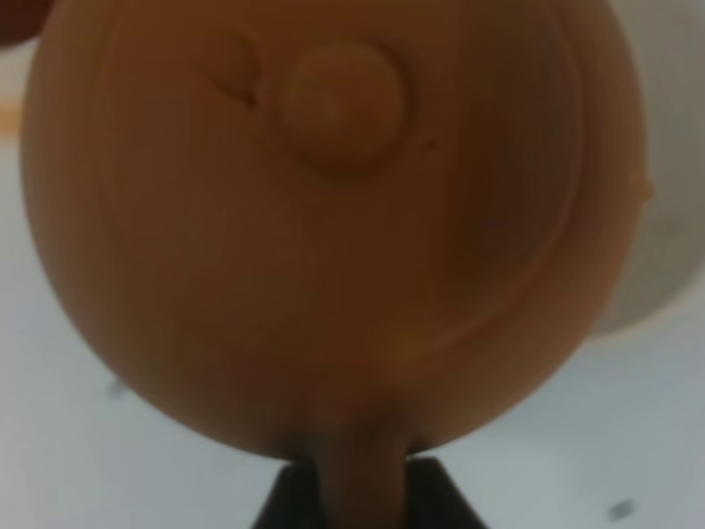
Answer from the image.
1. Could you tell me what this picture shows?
A blurry close-up of a round, glossy orange-brown object with a narrow stem-like part at the bottom, in front of a pale surface with a whitish rounded object partly visible on the right.
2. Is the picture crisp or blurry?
Blurry
3. How far away from the viewer does the point near <684, 214> sit? Give it in centimeters.
26.2 centimeters
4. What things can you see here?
A round orange-brown object with a narrow part below it, a whitish rounded object, dark gripper-like parts at the bottom edge, and a pale surface with dark specks.
5. Which has the lower depth value, point <144, 62> or point <265, 524>?
Point <265, 524>
6. Point <51, 331> is how far from the camera? Give it in centimeters.
23.9 centimeters
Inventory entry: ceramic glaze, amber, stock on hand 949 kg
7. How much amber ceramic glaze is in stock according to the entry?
949 kg
